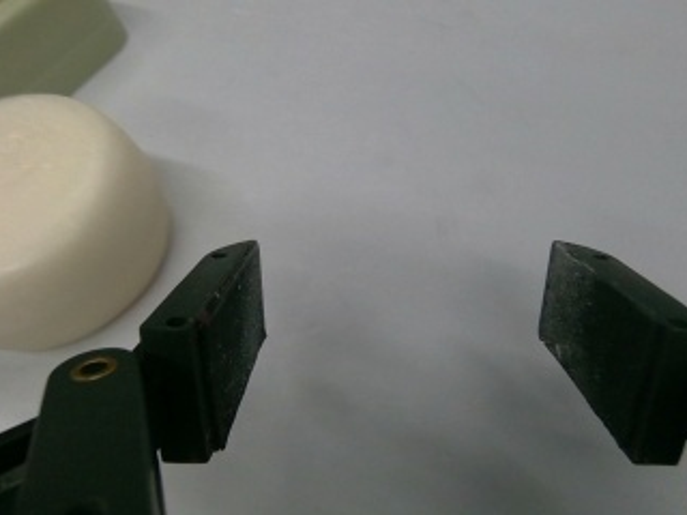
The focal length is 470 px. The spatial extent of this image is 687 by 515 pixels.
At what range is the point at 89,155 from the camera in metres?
0.116

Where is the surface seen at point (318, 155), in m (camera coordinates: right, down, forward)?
(-0.008, -0.035, 0.159)

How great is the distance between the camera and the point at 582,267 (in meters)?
0.082

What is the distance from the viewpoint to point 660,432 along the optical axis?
6.6 centimetres

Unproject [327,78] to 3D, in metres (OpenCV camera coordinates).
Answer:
(-0.006, -0.069, 0.179)

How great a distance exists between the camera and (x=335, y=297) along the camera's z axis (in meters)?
0.130

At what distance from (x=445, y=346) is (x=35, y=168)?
11.0cm

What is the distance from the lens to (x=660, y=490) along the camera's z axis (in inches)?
3.91

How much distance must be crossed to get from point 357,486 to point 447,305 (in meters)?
0.051

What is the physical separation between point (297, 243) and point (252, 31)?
11.2 cm

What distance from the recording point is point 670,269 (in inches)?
4.97

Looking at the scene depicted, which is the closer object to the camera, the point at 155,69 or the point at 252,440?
the point at 252,440

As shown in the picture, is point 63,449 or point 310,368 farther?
point 310,368

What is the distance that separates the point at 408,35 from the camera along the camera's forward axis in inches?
7.48

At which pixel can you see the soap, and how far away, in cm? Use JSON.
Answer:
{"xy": [24, 215], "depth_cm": 10.8}

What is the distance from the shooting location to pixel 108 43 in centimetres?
19.2

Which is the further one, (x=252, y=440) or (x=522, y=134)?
(x=522, y=134)

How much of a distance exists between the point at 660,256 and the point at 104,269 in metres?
0.149
